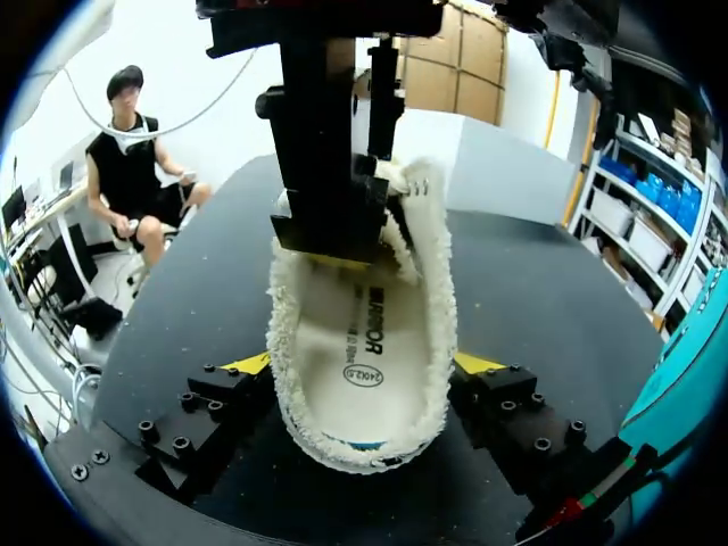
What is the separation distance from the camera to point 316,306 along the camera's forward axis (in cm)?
12.1

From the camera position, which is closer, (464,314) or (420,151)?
(464,314)

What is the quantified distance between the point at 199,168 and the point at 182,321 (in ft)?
5.400

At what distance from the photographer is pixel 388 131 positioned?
0.133 m

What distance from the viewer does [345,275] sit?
0.454ft

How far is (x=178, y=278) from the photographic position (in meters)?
0.165

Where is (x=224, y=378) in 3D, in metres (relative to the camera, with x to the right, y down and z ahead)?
(-0.050, 0.039, 0.070)

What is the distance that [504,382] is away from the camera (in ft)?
0.208

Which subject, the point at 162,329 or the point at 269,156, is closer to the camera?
the point at 162,329

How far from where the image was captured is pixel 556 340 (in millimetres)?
147

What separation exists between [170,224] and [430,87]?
64.52 inches

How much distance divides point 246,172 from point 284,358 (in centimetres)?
46.7

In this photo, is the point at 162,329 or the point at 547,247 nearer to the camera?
the point at 162,329

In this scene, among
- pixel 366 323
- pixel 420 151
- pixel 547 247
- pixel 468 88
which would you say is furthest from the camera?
pixel 468 88

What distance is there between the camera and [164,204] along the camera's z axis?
2.822 ft

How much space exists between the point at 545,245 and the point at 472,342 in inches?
10.58

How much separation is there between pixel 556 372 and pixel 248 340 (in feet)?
0.708

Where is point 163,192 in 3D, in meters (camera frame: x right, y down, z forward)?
(-0.995, -0.380, 0.838)

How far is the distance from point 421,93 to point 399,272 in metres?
1.421

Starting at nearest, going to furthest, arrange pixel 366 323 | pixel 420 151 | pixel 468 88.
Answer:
pixel 366 323 < pixel 420 151 < pixel 468 88

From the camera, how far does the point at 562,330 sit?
6.16 inches

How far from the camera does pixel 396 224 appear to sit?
0.124m

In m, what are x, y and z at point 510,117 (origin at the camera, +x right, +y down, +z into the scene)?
(0.982, -1.021, 1.158)
